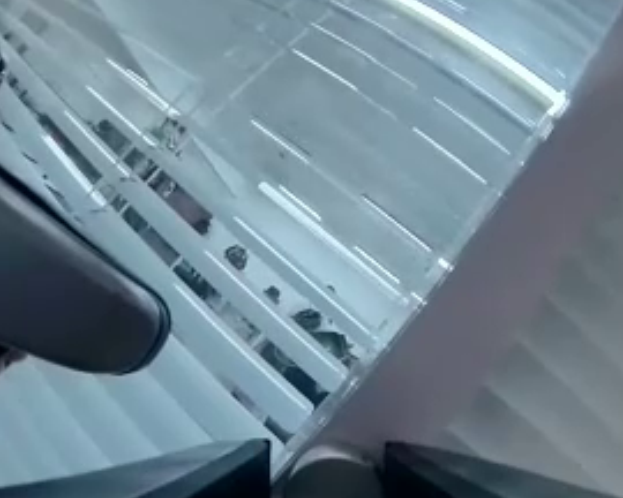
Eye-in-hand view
If I'm looking through this camera, how far away is the surface at x=398, y=51? (Unit: mm) Just the number.
Answer:
182
From the camera, how far is the surface at x=123, y=33? (Unit: mm) Just the number.
Answer:
213
Compute the depth of the surface at x=109, y=35 in camera coordinates. (Unit: mm) Just the number.
Answer:
214
Camera-to-surface at x=557, y=423 range? (Unit: mm) Just the number.
Answer:
121
What's the depth of the surface at x=363, y=229 in this frame? (Unit: mm) Just the number.
Answer:
158
Give me the range from the camera to the surface at x=566, y=236. (Unit: mm) Just the number.
Answer:
121
